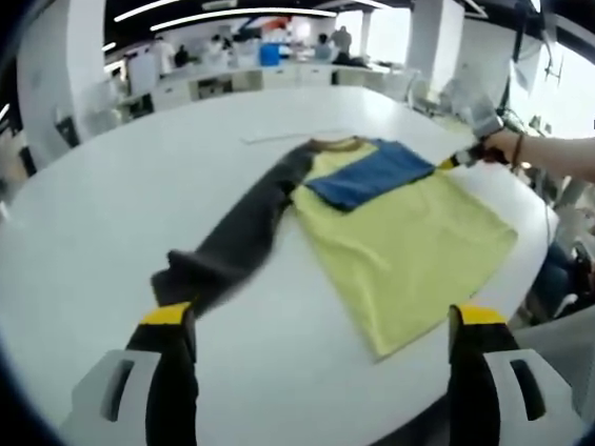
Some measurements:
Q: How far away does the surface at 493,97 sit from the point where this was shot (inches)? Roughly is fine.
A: Its depth is about 98in.
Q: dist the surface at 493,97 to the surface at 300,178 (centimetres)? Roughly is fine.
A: About 482cm.
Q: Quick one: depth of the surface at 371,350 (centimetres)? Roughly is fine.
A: That's 19cm.
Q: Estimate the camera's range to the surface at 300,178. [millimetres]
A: 372mm.
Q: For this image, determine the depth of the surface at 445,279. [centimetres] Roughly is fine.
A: Roughly 23cm.
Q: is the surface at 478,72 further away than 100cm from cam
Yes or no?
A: Yes
